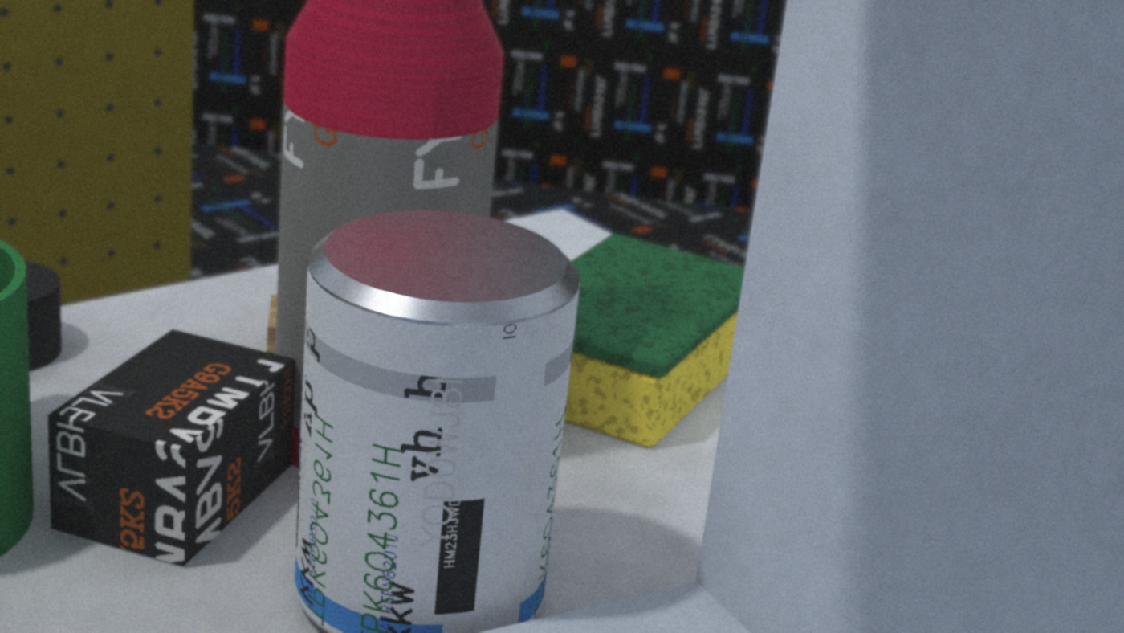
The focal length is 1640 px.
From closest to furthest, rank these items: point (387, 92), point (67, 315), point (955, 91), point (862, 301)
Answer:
point (955, 91), point (862, 301), point (387, 92), point (67, 315)

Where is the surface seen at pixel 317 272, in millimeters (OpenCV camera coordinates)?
(-64, -12, 432)

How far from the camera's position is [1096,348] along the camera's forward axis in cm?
33.9

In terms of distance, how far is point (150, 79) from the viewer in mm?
1599

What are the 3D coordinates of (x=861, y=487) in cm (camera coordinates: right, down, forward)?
(7.5, 4.3, 41.1)

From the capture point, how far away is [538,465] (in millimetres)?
448

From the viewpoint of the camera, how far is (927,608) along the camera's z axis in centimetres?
39.5

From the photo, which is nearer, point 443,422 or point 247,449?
point 443,422

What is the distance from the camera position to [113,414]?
0.488 metres

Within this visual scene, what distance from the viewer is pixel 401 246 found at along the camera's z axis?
17.60 inches

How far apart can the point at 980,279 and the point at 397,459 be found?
0.157m

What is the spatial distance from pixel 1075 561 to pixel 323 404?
19.6cm

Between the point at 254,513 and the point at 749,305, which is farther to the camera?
the point at 254,513

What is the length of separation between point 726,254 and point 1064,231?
2.523m

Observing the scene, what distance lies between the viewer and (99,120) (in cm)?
158.1

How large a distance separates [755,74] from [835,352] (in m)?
2.625

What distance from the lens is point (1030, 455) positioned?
359 mm
